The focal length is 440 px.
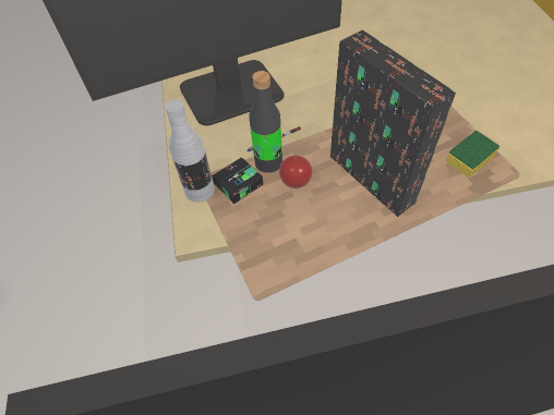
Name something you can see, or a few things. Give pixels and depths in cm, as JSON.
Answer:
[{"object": "box", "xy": [386, 120], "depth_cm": 73.1}, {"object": "bottle", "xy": [189, 155], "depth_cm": 79.5}]

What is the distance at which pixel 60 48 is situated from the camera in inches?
98.30

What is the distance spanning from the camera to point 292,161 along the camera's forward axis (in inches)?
34.55

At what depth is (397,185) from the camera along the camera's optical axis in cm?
80.8

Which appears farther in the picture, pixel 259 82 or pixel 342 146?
pixel 342 146

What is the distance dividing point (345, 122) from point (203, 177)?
0.953 ft

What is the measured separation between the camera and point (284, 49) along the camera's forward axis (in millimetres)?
1189

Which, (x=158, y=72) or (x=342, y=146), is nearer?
(x=342, y=146)

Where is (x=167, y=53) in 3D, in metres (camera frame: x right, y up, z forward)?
(-0.228, 0.321, 0.938)

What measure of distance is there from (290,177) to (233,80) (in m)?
0.35

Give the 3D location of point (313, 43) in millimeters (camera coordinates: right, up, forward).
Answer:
(100, 454, 1202)

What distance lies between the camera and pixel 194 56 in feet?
3.18

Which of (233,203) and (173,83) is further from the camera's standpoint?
(173,83)

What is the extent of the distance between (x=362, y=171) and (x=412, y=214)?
13.2cm

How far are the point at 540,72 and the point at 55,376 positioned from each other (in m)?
1.71

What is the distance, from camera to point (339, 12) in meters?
1.04

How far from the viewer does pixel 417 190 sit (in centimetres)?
83.2

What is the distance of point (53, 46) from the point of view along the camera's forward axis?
8.234 ft
